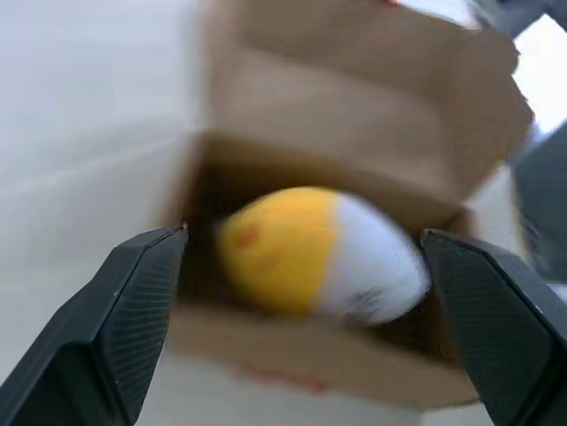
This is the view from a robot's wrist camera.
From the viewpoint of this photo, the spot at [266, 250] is 16.4 cm away.
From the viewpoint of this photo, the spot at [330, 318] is 16.2 cm away.
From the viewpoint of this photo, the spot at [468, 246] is 8.0 cm away.
